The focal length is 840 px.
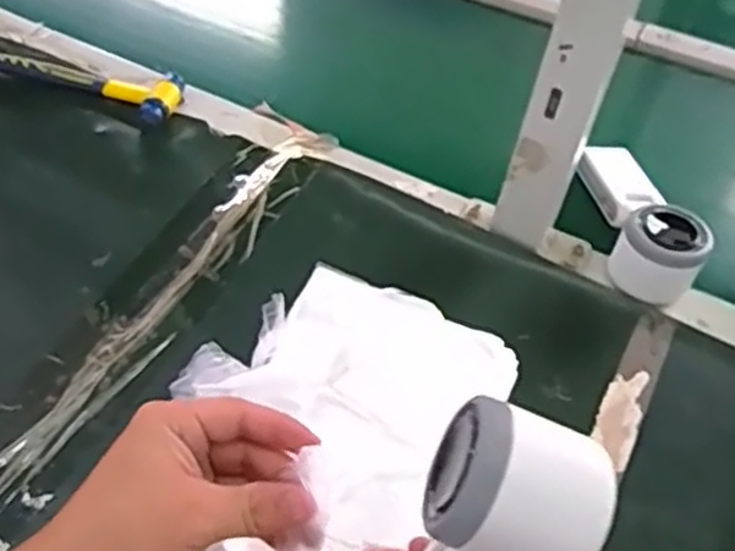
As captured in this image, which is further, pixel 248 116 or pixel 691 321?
pixel 248 116

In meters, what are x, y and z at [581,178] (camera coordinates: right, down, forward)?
(0.169, -0.078, 0.697)

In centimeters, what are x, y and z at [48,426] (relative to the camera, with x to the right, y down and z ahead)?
(-20.9, 10.0, 52.9)

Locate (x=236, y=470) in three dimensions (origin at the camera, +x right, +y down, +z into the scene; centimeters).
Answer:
(-6.3, 9.4, 40.0)

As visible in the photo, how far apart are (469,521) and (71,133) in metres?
0.53

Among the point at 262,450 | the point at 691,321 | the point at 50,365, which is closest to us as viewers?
the point at 262,450

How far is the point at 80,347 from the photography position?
1.883 ft

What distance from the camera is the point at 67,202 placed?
2.154ft

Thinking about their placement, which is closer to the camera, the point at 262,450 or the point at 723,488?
the point at 262,450

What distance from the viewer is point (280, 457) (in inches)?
15.80

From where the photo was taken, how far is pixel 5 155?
0.68 meters

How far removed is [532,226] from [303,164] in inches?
7.54

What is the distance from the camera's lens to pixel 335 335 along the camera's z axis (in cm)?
52.9

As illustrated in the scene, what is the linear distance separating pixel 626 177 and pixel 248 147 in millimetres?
310

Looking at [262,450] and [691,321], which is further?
[691,321]

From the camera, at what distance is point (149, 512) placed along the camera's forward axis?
354 millimetres

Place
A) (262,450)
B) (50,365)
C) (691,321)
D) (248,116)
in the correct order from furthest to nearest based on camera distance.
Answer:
(248,116) → (691,321) → (50,365) → (262,450)

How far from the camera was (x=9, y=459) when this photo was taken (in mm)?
512

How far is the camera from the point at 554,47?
0.54 meters

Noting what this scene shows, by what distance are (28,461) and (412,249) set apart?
31.7 cm

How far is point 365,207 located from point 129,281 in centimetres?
19.4

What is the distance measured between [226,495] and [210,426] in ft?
0.11

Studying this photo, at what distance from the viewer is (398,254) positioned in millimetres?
649
